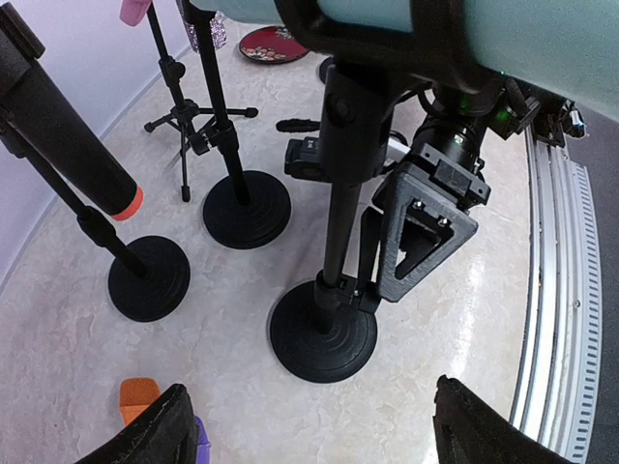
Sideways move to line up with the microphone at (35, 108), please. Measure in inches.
left 6.0 in
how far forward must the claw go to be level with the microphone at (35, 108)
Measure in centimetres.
about 9.0 cm
